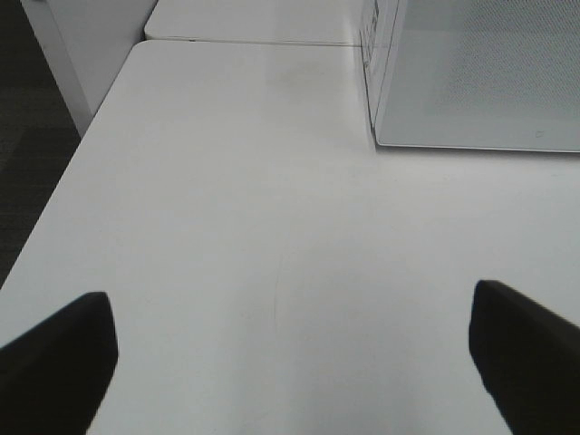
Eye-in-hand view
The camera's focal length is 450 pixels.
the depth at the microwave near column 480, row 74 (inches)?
I'd estimate 17.7 inches.
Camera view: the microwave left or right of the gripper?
It's right for the microwave.
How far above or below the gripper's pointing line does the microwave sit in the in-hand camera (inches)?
1.1 inches up relative to the gripper axis.
